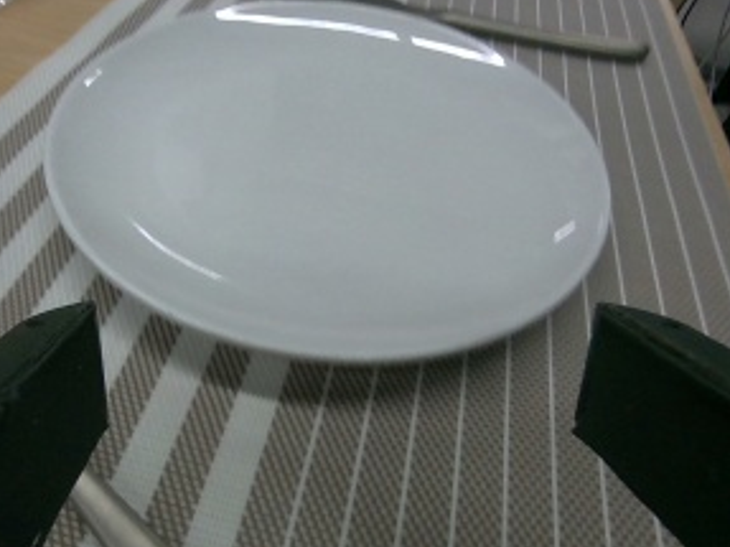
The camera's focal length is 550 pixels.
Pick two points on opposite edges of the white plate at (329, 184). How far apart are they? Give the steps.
Real size ~ 19.0 cm
Edge pixels: (50, 140), (606, 220)
Size in the image = sqrt((606 - 50)**2 + (220 - 140)**2) = 562 px
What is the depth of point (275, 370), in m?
0.16
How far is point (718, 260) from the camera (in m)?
0.20
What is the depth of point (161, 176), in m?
0.20
